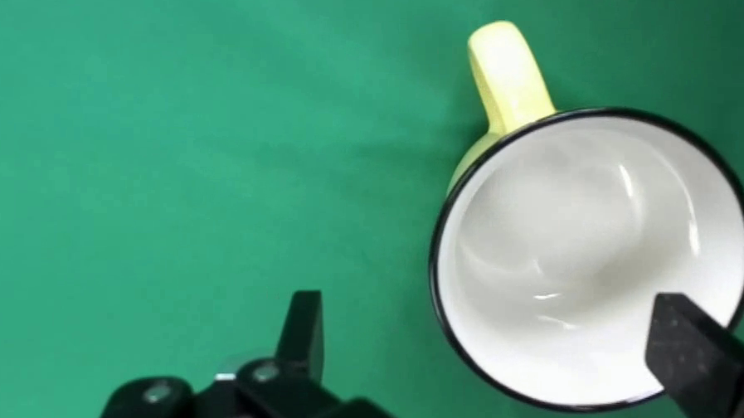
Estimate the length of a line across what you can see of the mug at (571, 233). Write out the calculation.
True size ≈ 8.5 cm
Opposite edges: (485, 379), (644, 112)
Size in pixels = sqrt((644 - 485)^2 + (379 - 112)^2) = 311 px
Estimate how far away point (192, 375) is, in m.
0.293
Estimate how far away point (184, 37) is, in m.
0.254
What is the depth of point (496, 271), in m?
0.247
